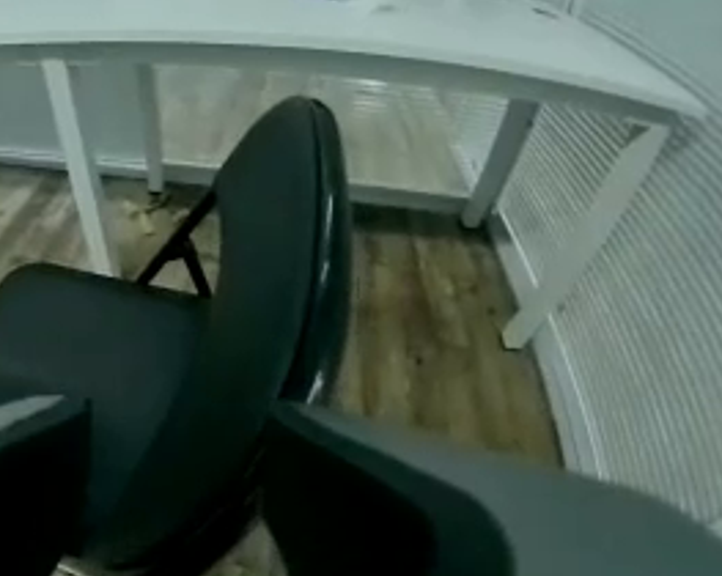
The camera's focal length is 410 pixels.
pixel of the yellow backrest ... No yellow backrest in this image.
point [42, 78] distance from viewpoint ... 974 mm.
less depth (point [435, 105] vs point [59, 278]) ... Point [59, 278].
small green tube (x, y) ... Small green tube not visible.
